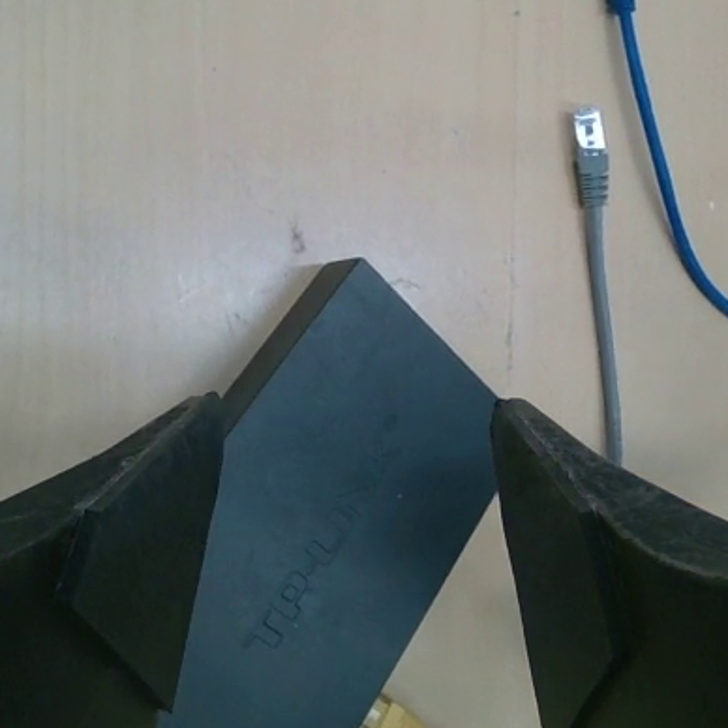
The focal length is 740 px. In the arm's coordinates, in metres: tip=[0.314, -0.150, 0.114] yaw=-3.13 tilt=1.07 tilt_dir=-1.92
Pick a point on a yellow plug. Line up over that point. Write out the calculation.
Yellow plug: pixel (391, 723)
Going straight down, the gripper lands at: (198, 402)
Offset right in the picture: about 0.070 m
Offset up in the picture: about -0.117 m
Picture right, in the arm's axes = (cos(yaw), sin(yaw)) = (cos(-3.13), sin(-3.13)) = (-1.000, -0.012)
Picture up, in the arm's axes = (-sin(yaw), cos(yaw)) = (0.012, -1.000)
Move = offset right * picture right + offset up * picture up = 0.070 * (-1.000, -0.012) + (-0.117) * (0.012, -1.000) = (-0.071, 0.116) m
Goal = tip + move = (0.314, -0.150) + (-0.071, 0.116) = (0.243, -0.034) m
Distance to move = sqrt((-0.071)^2 + 0.116^2) = 0.136 m
Lined up before the move (within 0.02 m)? 0.136 >= 0.02, so no
